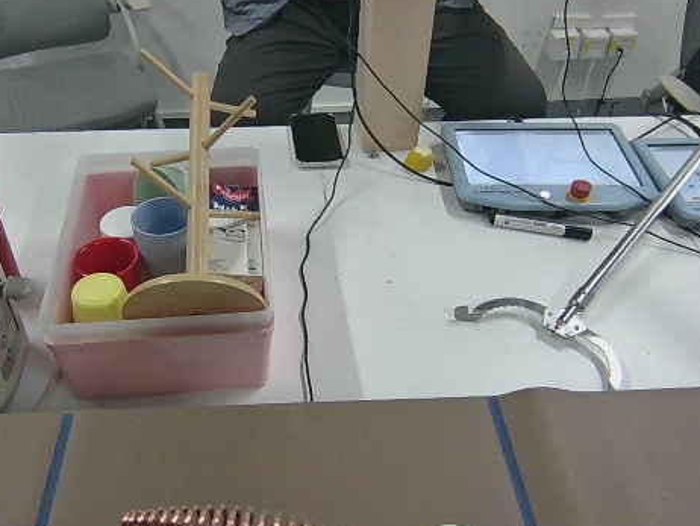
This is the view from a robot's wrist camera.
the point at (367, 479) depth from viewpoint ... 60 centimeters
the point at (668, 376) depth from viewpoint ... 85 centimeters
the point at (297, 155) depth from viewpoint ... 116 centimeters
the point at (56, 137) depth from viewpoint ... 118 centimeters
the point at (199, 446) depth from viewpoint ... 62 centimeters
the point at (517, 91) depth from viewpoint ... 137 centimeters
